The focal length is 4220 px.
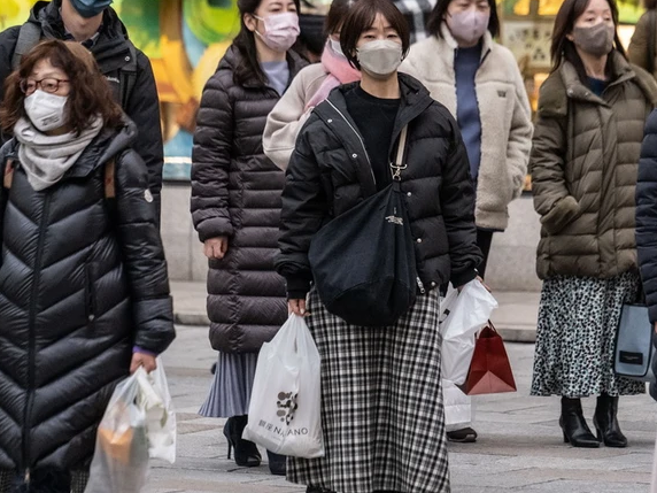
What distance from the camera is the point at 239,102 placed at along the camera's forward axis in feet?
58.2

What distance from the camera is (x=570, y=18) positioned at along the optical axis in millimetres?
18937

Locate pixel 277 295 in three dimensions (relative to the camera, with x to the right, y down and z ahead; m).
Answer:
(-0.21, 0.21, 17.70)

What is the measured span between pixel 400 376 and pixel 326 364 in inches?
10.2

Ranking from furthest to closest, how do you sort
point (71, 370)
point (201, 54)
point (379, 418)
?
point (201, 54)
point (379, 418)
point (71, 370)

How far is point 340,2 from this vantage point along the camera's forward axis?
53.9ft

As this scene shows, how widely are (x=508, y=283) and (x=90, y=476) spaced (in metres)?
18.3

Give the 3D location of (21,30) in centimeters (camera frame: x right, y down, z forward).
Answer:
(-108, -76, 1484)

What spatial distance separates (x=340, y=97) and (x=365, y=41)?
250mm

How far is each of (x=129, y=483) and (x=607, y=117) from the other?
270 inches

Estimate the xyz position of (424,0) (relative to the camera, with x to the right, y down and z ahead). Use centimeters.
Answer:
(46, -118, 2026)

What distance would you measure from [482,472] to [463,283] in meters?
2.78

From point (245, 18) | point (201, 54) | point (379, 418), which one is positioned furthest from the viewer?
point (201, 54)

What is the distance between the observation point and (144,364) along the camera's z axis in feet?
41.0

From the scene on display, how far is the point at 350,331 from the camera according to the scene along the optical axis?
1459 cm

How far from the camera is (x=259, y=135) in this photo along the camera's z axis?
695 inches

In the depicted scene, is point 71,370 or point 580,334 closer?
point 71,370

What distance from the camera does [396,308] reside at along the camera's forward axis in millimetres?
14305

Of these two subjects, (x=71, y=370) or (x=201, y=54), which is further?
(x=201, y=54)

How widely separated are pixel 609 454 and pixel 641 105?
1595mm

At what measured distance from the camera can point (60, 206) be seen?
1259cm

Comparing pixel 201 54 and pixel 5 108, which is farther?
pixel 201 54

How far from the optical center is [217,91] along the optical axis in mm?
17796
